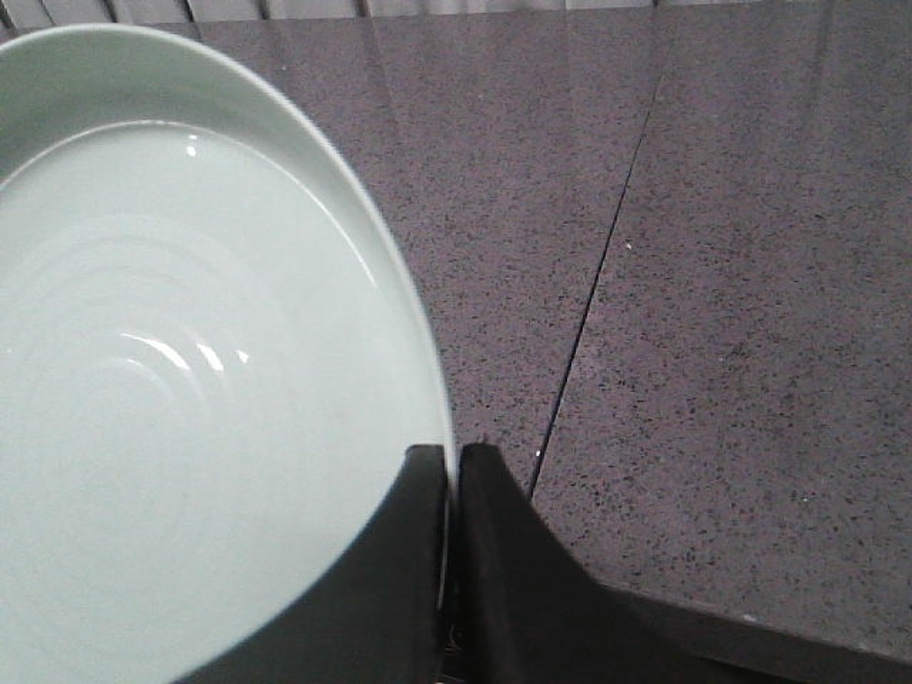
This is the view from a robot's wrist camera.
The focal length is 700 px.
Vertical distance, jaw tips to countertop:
18 cm
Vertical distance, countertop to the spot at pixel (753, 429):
0 cm
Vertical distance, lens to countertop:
28 cm
